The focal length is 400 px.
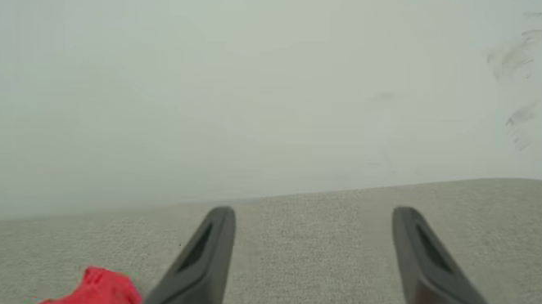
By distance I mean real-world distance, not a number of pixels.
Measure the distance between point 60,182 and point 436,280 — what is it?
0.689m

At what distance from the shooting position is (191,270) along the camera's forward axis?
8.5cm

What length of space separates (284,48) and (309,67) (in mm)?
42

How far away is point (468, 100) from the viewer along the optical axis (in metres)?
0.574

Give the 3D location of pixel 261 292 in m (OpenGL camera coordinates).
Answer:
(-0.008, -0.110, -0.304)

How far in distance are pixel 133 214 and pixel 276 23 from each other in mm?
308

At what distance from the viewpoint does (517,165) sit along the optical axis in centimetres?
60.7

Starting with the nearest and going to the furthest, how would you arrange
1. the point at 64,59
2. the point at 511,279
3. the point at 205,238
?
the point at 205,238 → the point at 511,279 → the point at 64,59

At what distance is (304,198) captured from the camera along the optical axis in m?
0.458

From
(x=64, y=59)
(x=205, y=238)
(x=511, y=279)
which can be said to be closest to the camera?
(x=205, y=238)

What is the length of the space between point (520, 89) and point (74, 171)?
689mm

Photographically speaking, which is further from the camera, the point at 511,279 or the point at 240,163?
the point at 240,163

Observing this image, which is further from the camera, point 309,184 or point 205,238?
point 309,184

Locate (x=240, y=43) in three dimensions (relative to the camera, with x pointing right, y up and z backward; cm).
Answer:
(-4.0, 14.7, -56.8)

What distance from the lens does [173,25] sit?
0.565 meters

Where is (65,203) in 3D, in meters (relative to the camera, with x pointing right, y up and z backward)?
(-0.332, -0.084, -0.672)

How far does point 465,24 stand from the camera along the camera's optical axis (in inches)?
21.20

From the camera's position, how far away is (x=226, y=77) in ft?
1.919

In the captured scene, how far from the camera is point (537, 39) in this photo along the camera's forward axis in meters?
0.538

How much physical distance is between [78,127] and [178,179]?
0.162 m

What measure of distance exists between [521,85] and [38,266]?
64.5cm

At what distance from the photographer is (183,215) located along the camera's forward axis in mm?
452
